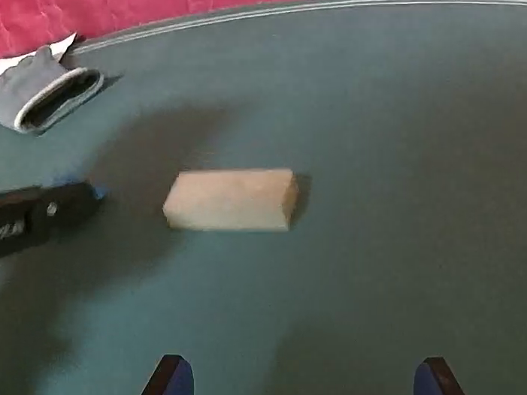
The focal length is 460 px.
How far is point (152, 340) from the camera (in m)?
0.175
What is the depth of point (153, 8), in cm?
47.1
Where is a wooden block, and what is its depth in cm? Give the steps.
Pixel: (243, 197)
Edge pixels: (166, 200), (296, 200)
Apparent span = 296 - 166 = 130 px
True span: about 6.2 cm
Distance = focal length * true span / apparent span = 460 * 6.2 / 130 = 21.9 cm
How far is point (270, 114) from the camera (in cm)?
28.0
